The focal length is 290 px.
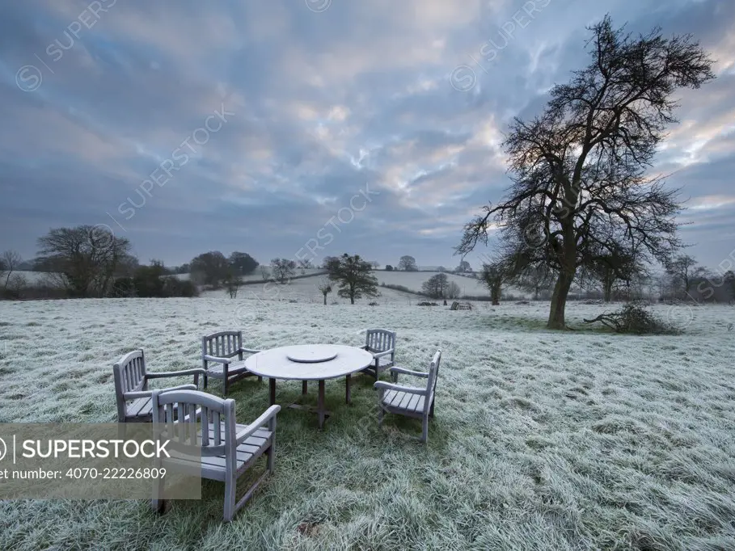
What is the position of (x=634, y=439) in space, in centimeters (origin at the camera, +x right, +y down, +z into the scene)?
(349, 215, 368)

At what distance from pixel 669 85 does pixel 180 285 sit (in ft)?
111

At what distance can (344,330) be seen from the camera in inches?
464

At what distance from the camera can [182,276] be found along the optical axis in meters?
29.2

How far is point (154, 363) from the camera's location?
22.4 feet

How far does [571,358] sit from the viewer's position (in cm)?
735

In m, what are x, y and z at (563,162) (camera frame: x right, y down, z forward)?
(8.37, -4.76, 12.18)

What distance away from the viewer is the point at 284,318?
14.7 m

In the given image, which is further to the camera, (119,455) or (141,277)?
(141,277)

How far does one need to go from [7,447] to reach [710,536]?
23.5 feet

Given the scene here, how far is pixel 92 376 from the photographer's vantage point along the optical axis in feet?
19.4

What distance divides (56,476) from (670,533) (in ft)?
18.9

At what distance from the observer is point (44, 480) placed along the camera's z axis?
3086 millimetres

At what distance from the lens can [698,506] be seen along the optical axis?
250 centimetres

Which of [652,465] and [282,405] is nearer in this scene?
[652,465]

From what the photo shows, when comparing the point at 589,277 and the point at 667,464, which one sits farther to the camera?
the point at 589,277

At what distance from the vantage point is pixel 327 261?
3181cm

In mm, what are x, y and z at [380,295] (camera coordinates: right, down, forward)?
(1531, 2319, 32488)

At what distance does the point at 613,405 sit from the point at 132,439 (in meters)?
7.06

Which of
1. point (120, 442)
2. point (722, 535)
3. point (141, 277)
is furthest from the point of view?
point (141, 277)

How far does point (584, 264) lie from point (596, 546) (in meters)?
13.0

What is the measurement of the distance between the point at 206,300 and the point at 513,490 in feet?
74.2

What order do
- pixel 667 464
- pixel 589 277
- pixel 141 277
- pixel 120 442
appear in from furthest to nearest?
pixel 141 277 > pixel 589 277 > pixel 120 442 > pixel 667 464
